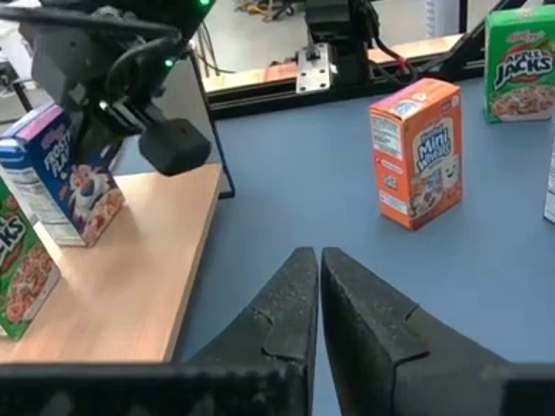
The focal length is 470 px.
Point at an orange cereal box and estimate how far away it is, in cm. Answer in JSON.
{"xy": [416, 117], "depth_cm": 38.2}
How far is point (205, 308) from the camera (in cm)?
41.4
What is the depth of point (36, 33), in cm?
32.1
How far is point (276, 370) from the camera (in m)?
0.04
